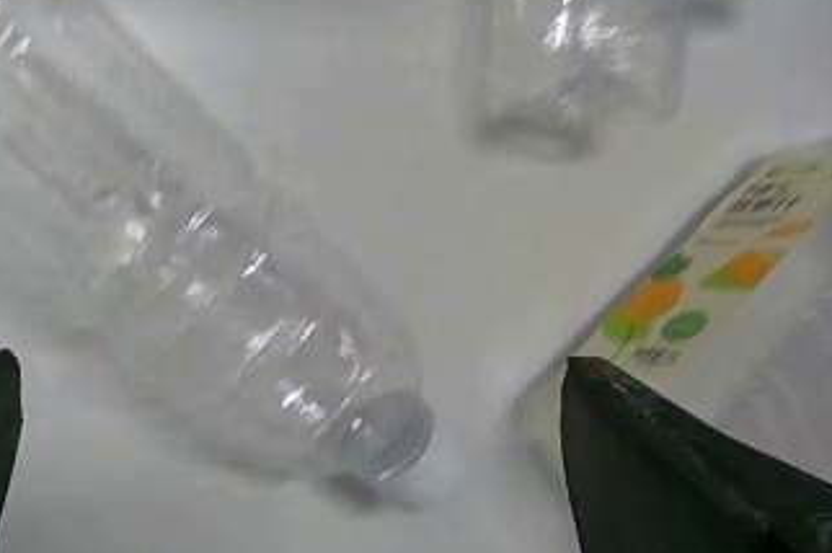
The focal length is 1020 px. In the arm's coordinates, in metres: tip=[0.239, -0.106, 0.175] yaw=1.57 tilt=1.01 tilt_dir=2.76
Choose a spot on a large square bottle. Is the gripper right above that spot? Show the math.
Large square bottle: at (807, 293)
Spot straight below the gripper: (16, 327)
Error right in the picture ≈ 0.247 m
Error up in the picture ≈ 0.010 m
Picture right, in the arm's axes = (cos(yaw), sin(yaw)) = (cos(1.57), sin(1.57)) = (0.001, 1.000)
Picture up, in the arm's axes = (-sin(yaw), cos(yaw)) = (-1.000, 0.001)
Move = error right × picture right + error up × picture up = 0.247 × (0.001, 1.000) + 0.010 × (-1.000, 0.001) = (-0.010, 0.247) m
New position = tip + move = (0.239, -0.106) + (-0.010, 0.247) = (0.229, 0.141) m
Distance to move = √((-0.010)² + 0.247²) = 0.247 m
Lined up (within 0.02 m)? 0.247 ≥ 0.02, so no
